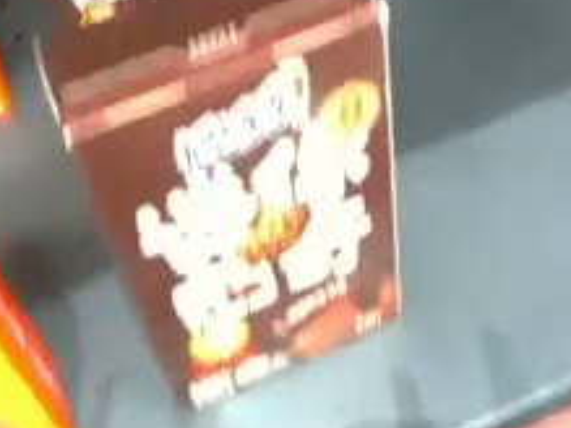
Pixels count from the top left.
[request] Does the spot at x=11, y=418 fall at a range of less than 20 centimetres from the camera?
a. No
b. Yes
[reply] a. No
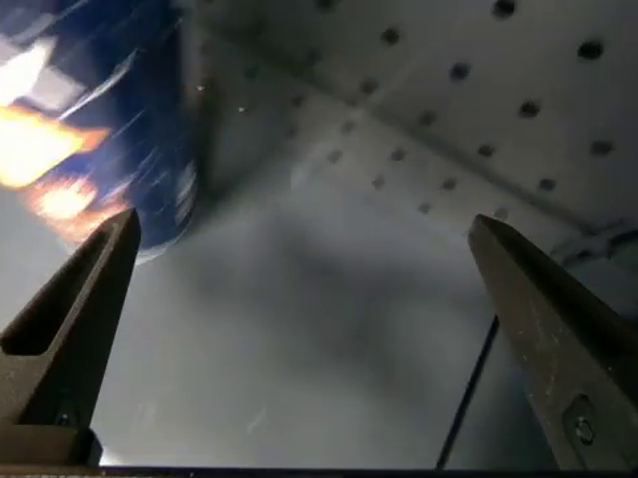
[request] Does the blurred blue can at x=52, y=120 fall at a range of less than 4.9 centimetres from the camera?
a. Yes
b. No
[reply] b. No
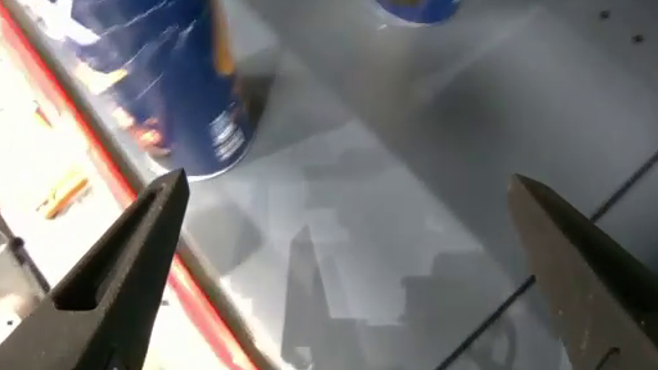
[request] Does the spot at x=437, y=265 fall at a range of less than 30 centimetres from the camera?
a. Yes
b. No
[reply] a. Yes
